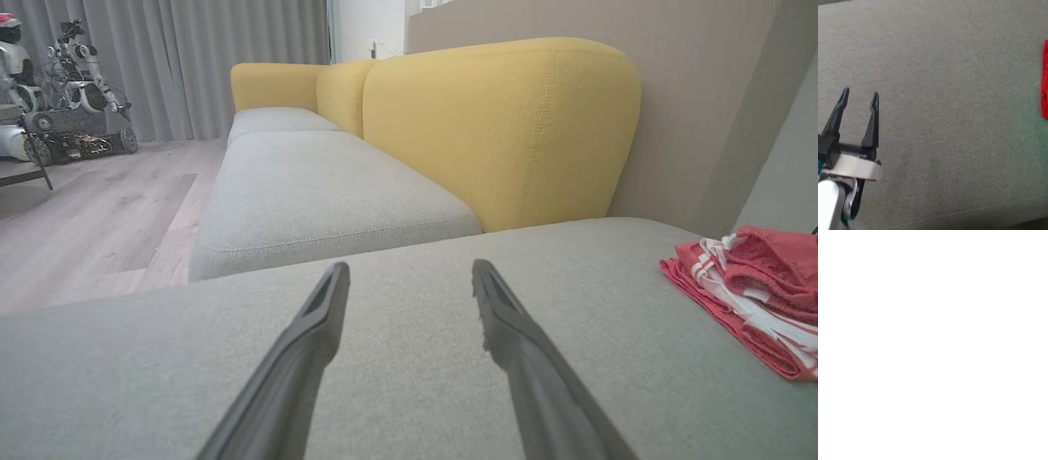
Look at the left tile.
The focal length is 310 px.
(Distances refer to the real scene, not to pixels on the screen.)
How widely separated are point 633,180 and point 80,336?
0.943 m

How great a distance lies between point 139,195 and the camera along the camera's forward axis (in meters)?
1.609

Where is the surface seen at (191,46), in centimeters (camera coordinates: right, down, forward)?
(-198.7, -179.2, 273.8)

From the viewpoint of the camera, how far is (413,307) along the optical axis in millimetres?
301

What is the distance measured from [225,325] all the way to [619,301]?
1.274ft

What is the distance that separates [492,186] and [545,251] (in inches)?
11.66

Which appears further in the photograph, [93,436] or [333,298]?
[93,436]

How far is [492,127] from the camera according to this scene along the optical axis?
2.156 ft

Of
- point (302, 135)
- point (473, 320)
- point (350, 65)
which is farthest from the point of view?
point (350, 65)

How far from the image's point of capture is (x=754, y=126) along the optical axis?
540mm

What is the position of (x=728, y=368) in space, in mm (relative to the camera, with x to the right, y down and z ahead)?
(271, 106, 250)

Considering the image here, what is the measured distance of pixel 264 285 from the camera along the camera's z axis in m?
0.341

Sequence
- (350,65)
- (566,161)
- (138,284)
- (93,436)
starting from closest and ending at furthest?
1. (93,436)
2. (566,161)
3. (138,284)
4. (350,65)

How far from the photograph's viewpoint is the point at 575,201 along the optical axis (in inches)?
26.38

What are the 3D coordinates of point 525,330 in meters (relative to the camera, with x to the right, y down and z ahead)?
(0.028, 0.021, 0.075)

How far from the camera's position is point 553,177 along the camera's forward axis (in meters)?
0.619

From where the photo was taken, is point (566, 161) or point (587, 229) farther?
point (566, 161)

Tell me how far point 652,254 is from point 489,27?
998 mm

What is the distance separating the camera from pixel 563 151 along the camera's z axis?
599 mm

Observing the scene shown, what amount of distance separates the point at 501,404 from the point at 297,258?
401mm

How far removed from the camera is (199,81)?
2.871 m

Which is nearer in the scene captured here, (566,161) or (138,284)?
(566,161)

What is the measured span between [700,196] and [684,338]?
1.615 ft
